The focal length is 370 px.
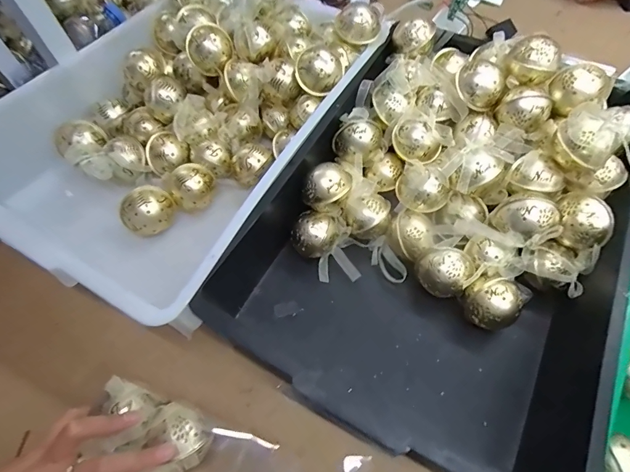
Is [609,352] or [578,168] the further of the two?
[578,168]

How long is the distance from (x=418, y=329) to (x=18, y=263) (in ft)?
1.658

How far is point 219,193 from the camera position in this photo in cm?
47.7

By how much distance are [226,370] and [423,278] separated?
0.230 meters

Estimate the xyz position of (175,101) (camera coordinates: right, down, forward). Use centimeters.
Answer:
(-17.8, -17.2, 47.4)

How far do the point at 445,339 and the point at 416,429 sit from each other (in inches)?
3.90

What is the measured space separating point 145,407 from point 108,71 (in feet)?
1.404

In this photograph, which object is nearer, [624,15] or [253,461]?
[253,461]

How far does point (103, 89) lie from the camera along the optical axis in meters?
0.509

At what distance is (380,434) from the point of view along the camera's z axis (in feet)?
1.182

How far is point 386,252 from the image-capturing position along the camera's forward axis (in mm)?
434

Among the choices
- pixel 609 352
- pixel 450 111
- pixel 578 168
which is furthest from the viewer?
pixel 450 111

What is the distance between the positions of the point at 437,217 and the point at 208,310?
28.5 centimetres

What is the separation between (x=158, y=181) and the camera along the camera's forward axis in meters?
0.467

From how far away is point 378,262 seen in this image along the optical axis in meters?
0.442

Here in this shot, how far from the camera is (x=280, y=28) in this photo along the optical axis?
524 mm

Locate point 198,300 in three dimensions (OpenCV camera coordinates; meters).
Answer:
(-0.102, 0.056, 0.325)

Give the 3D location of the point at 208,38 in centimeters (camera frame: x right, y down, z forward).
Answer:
(-13.5, -24.9, 46.8)

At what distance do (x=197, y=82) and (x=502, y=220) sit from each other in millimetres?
433

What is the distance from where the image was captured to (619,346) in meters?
0.299

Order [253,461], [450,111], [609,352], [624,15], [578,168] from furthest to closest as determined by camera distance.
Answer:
[624,15] > [450,111] > [578,168] > [253,461] > [609,352]

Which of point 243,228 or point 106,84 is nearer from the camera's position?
point 243,228

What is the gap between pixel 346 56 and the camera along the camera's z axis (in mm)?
484
